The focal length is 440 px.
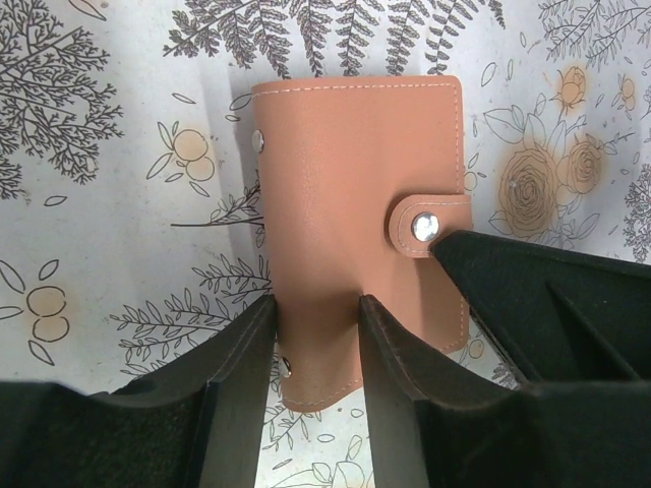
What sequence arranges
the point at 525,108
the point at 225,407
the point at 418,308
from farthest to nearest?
the point at 525,108 > the point at 418,308 > the point at 225,407

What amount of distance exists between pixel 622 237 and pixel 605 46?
0.331 ft

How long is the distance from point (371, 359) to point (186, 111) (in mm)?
92

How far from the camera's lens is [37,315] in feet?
0.399

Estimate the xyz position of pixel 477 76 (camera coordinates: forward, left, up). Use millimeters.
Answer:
(184, -64, 70)

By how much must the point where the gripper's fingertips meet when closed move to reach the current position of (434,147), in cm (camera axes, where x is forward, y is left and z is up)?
(0.3, -4.1, 5.4)

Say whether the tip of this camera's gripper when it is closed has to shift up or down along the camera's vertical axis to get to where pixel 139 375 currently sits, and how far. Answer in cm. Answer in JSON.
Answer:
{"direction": "down", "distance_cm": 2.1}

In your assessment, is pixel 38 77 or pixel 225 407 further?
pixel 38 77

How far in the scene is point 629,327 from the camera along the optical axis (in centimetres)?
13.0

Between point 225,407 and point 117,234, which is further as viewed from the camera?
point 117,234

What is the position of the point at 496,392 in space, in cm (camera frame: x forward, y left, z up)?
(7.4, -2.9, -2.5)

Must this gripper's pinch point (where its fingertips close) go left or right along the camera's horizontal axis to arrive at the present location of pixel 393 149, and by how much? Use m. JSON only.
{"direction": "right", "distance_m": 0.025}

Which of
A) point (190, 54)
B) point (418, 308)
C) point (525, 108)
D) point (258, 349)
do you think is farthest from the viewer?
point (525, 108)

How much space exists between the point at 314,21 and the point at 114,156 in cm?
8.0

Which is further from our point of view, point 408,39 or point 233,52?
point 408,39

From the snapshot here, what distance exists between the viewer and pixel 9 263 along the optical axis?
118mm

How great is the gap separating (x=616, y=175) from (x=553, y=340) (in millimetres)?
147

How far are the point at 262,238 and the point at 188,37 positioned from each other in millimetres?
66

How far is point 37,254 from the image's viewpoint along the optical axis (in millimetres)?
120

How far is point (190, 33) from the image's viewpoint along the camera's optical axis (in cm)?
13.2

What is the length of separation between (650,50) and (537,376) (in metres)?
0.210

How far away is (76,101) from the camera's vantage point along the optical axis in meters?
0.121

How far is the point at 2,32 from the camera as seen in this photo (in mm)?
112

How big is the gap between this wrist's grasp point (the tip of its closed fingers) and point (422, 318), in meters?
0.043

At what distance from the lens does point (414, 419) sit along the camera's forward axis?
63 millimetres

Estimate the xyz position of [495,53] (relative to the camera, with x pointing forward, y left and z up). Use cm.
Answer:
(18.7, -7.3, 8.2)

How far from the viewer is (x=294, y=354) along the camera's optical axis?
14.3 cm
